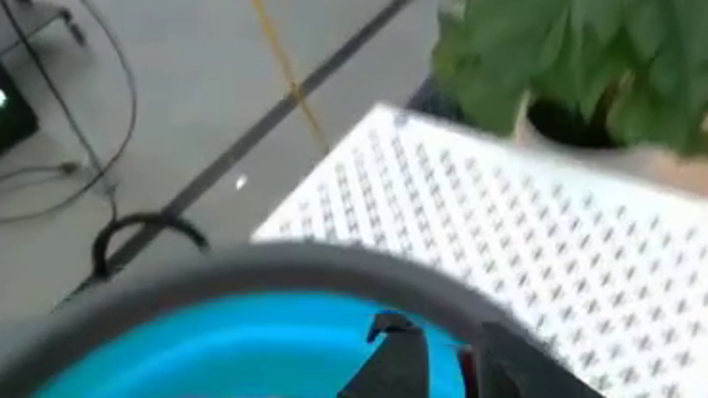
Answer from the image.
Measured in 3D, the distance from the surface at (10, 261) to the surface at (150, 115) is 0.67 m.
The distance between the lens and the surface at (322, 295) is 0.20 m.
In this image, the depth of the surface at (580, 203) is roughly 0.30 m.
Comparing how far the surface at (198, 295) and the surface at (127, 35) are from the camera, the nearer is the surface at (198, 295).
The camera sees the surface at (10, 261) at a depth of 1.84 m.
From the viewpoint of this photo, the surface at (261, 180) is 1.86 m away.
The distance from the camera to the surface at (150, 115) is 2.23 m.
